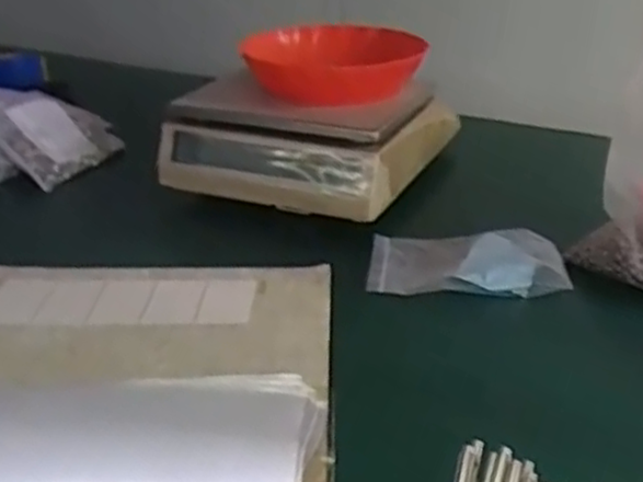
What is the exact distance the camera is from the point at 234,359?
620mm

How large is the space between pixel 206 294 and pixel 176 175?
21.1 cm

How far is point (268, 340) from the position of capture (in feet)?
2.124

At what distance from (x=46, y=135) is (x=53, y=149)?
2.3 centimetres

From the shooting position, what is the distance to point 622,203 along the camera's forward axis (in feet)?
2.432

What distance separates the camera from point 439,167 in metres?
1.008

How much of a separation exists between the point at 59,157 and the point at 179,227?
17.1cm

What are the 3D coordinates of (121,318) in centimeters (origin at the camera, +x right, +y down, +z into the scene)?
(-16.6, 6.4, 67.7)

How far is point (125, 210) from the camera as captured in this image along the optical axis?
1040mm

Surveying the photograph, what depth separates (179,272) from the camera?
753 millimetres

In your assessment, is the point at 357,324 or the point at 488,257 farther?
the point at 488,257

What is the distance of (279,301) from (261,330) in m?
0.047

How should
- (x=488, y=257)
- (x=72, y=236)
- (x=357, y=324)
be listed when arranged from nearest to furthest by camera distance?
(x=357, y=324)
(x=488, y=257)
(x=72, y=236)

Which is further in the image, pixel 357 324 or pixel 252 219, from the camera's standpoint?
pixel 252 219

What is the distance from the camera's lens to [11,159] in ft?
3.035

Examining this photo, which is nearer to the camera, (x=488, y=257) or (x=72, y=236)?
(x=488, y=257)

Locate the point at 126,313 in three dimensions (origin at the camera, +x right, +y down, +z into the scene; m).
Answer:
(-0.162, 0.061, 0.682)

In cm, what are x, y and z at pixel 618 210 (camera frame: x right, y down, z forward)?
(27.7, -2.8, 74.3)

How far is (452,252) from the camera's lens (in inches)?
30.72

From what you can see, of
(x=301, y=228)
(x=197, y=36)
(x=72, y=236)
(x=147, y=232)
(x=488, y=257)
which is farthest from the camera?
(x=197, y=36)

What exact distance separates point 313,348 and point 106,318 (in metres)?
0.176

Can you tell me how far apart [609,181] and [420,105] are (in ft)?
0.756

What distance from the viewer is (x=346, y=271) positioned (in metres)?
0.746
